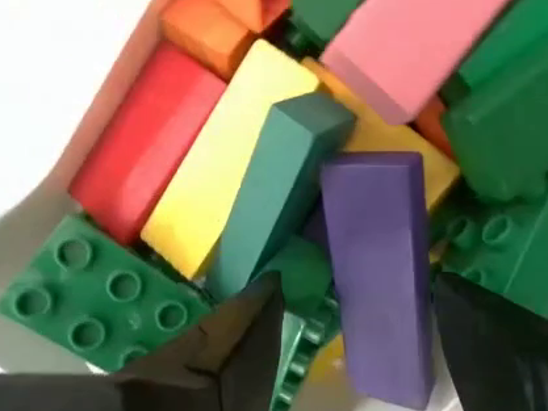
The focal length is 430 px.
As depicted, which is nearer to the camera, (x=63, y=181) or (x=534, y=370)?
(x=534, y=370)

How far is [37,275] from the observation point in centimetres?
12.4

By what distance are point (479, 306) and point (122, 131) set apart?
4.71 inches

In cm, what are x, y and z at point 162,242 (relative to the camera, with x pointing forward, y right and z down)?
(14.2, -3.6, 1.2)

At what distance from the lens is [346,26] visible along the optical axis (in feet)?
0.321

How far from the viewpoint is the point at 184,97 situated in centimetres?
13.8

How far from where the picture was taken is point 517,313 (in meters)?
0.074

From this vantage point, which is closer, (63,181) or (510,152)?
(510,152)

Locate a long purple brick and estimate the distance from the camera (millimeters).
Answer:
[380, 273], 117 millimeters

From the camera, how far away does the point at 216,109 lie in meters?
0.133

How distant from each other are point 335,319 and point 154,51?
4.06 inches

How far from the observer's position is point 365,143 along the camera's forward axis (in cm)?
12.7

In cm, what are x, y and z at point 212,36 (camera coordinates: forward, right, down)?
(13.0, -1.8, -5.1)

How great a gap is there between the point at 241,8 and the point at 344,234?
0.235ft

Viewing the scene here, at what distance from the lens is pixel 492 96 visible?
3.88 inches

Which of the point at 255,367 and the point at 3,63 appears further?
the point at 3,63

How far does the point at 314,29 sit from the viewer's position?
0.377ft
